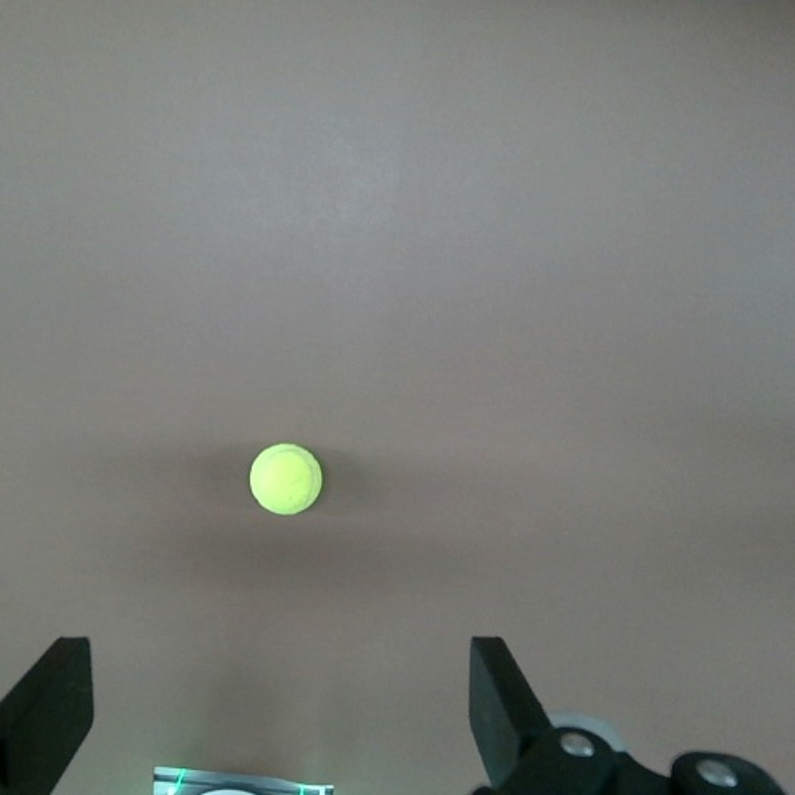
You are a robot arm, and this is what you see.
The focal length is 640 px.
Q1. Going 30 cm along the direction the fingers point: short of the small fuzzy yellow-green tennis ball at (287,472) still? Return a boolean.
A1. True

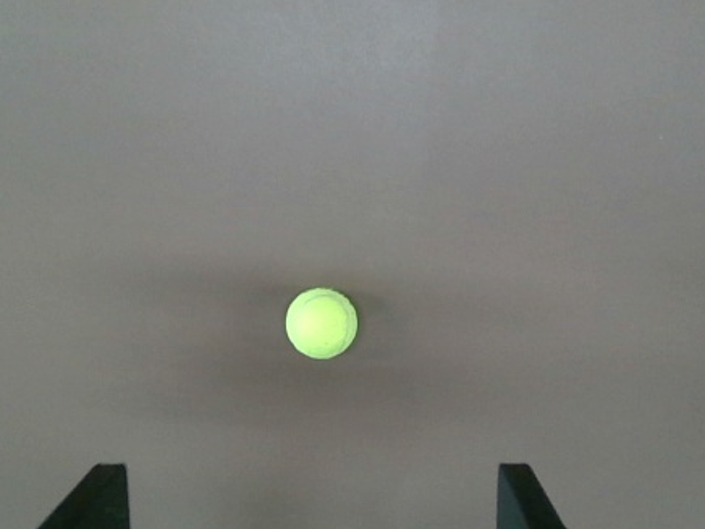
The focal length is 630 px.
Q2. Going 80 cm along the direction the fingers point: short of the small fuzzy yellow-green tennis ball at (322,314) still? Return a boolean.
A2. False

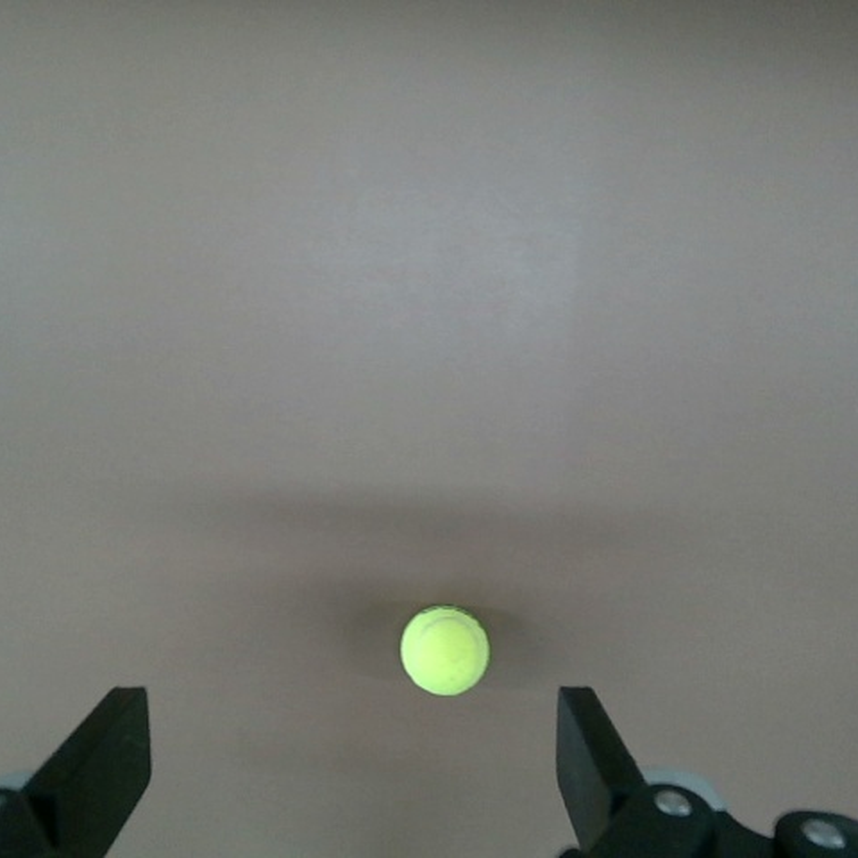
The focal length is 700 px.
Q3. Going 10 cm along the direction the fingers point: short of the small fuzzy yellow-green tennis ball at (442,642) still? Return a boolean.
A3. True

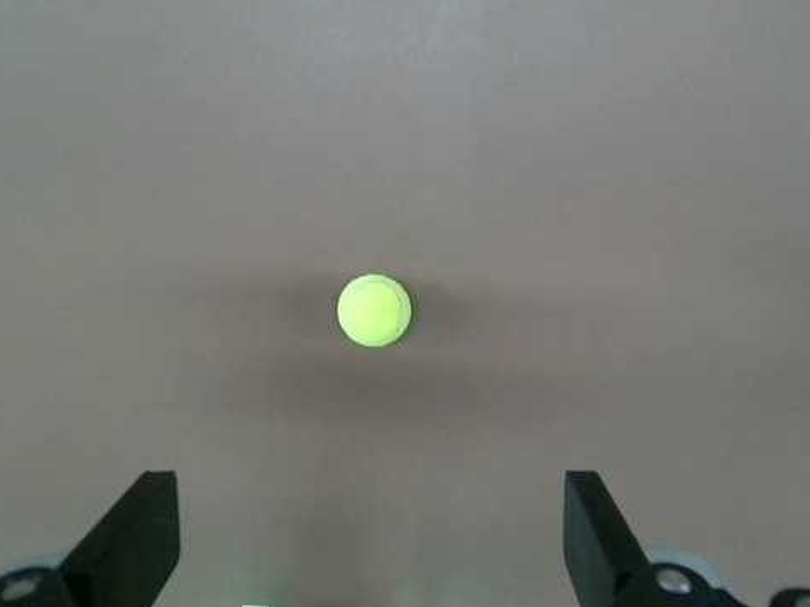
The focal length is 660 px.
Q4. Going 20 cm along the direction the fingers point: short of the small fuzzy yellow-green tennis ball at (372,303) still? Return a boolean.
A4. True

